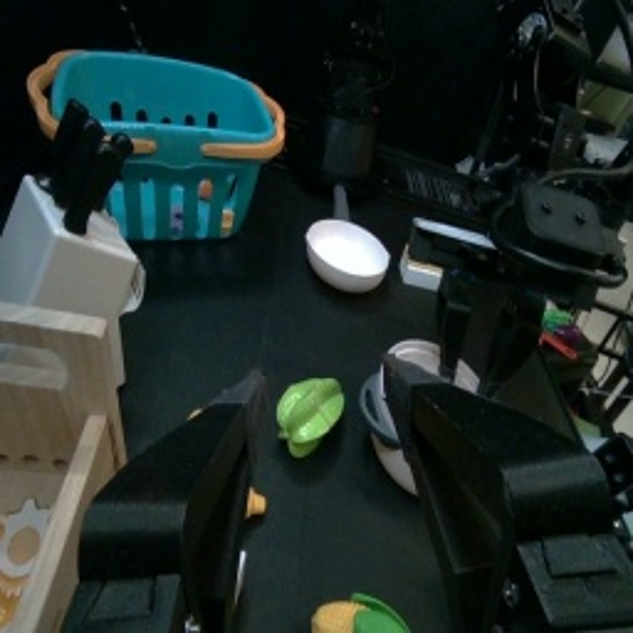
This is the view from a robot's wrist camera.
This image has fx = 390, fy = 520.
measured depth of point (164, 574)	6.9 cm
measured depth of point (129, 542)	6.9 cm
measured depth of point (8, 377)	22.8 cm
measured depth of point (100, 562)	6.8 cm
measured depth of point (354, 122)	65.2 cm
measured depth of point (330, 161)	67.1 cm
